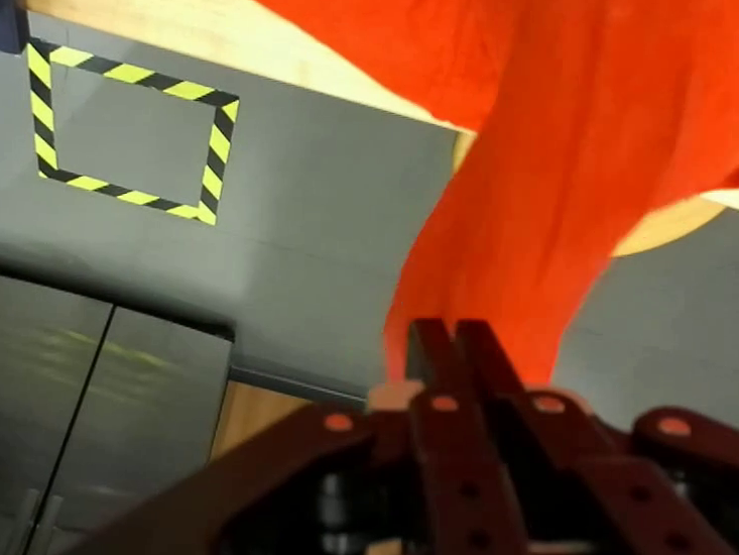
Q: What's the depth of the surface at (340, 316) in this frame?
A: approx. 7.5 feet
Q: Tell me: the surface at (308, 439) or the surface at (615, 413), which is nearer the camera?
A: the surface at (308, 439)
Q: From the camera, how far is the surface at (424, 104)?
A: approx. 1.3 feet
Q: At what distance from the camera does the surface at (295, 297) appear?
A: approx. 7.3 feet
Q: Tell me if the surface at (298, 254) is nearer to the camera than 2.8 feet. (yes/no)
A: no
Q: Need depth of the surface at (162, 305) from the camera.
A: approx. 7.6 feet
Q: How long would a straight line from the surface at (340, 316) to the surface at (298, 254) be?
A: approx. 1.0 feet
